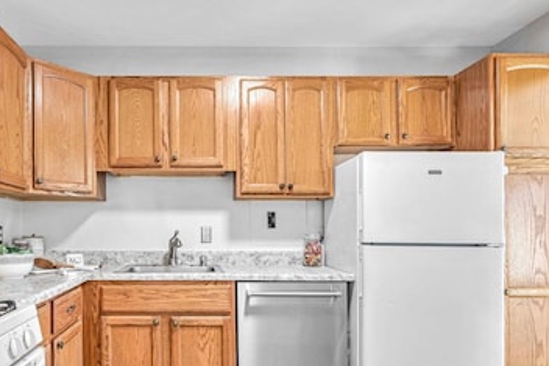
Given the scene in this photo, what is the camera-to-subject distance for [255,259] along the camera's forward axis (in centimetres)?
327

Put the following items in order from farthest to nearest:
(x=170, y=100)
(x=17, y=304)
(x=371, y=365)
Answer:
(x=170, y=100) > (x=371, y=365) > (x=17, y=304)

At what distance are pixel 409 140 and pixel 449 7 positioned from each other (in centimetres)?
79

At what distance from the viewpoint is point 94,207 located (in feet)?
10.3

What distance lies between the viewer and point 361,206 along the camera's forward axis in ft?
8.64

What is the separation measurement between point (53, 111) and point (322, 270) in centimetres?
182

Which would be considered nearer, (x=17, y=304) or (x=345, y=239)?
(x=17, y=304)

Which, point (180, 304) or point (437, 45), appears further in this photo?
point (437, 45)

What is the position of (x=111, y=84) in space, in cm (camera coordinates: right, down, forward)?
(-103, -62, 296)

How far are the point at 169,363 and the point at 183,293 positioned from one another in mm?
395

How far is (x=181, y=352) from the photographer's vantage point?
100 inches

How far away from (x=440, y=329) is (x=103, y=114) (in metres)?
2.27

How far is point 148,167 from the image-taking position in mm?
2958

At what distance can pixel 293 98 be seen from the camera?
315 centimetres

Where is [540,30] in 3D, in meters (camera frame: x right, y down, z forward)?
(1.52, -0.88, 3.21)

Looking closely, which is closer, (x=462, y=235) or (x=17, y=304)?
(x=17, y=304)

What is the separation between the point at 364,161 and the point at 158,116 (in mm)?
1272

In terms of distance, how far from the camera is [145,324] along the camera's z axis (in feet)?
8.27

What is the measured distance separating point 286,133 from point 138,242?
4.00 feet

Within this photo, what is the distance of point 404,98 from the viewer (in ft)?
10.8

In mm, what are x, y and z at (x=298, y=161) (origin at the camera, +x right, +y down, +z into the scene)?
(136, -131, 3115)

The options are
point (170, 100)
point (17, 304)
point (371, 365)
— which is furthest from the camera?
point (170, 100)

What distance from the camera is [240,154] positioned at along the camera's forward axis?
3.07m
